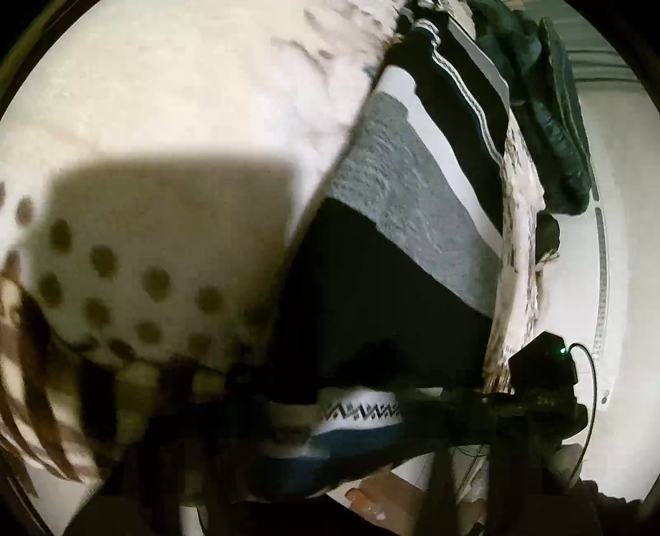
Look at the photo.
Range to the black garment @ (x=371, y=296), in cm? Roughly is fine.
approximately 12 centimetres

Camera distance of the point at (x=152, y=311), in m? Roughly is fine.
approximately 0.06 metres

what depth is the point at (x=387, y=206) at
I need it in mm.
approximately 124 millimetres

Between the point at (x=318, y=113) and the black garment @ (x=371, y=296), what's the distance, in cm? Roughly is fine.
approximately 9 centimetres

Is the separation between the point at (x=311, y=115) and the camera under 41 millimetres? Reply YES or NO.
NO

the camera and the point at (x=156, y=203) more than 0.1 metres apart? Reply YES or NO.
NO

